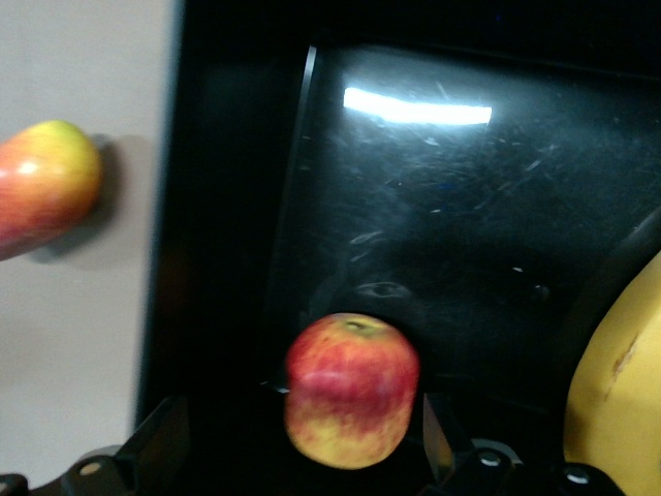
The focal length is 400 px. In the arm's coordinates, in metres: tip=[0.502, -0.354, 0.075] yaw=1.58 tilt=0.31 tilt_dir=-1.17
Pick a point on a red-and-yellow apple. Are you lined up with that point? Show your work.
Red-and-yellow apple: at (351, 388)
Spot straight below the gripper: (323, 379)
Error right in the image: about 0.012 m
Error up in the image: about -0.003 m
Image right, in the arm's axes = (cos(yaw), sin(yaw)) = (cos(1.58), sin(1.58)) = (-0.009, 1.000)
Image up, in the arm's axes = (-sin(yaw), cos(yaw)) = (-1.000, -0.009)
Move = error right * image right + error up * image up = 0.012 * (-0.009, 1.000) + (-0.003) * (-1.000, -0.009) = (0.003, 0.012) m
Target = tip + move = (0.502, -0.354) + (0.003, 0.012) = (0.505, -0.342) m
Distance to move = sqrt(0.003^2 + 0.012^2) = 0.012 m
Lined up (within 0.02 m)? 0.012 < 0.02, so yes
